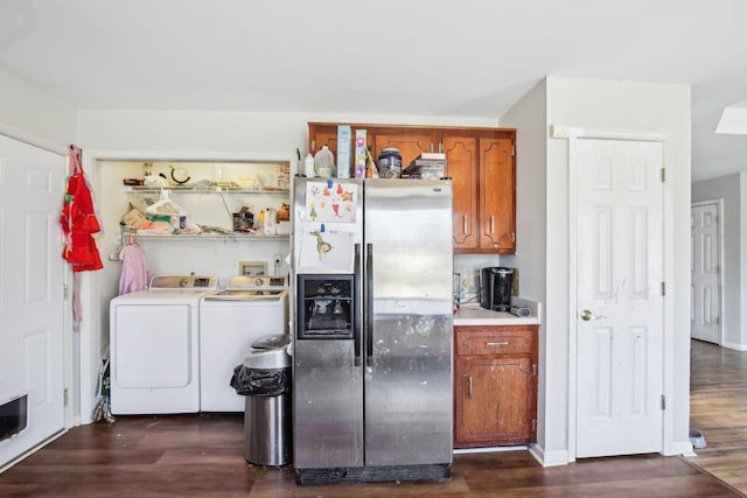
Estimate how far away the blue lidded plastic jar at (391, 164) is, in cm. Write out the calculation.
Edges: (389, 147), (389, 178)
Actual size ≈ 21.2 cm
Apparent size = 178 − 147 = 31 px
Focal length ≈ 370 px
Distance from the camera = focal length × actual size / apparent size = 370 × 21.2 / 31 = 253.0 cm
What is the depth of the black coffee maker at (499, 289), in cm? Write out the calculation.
Edges: (498, 266), (498, 311)
Actual size ≈ 34.6 cm
Apparent size = 311 − 266 = 45 px
Distance from the camera = focal length × actual size / apparent size = 370 × 34.6 / 45 = 284.5 cm
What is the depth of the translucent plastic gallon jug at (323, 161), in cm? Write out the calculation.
Edges: (325, 144), (327, 177)
Actual size ≈ 22.6 cm
Apparent size = √((327 − 325)² + (177 − 144)²) = 33 px
Distance from the camera = focal length × actual size / apparent size = 370 × 22.6 / 33 = 253.4 cm
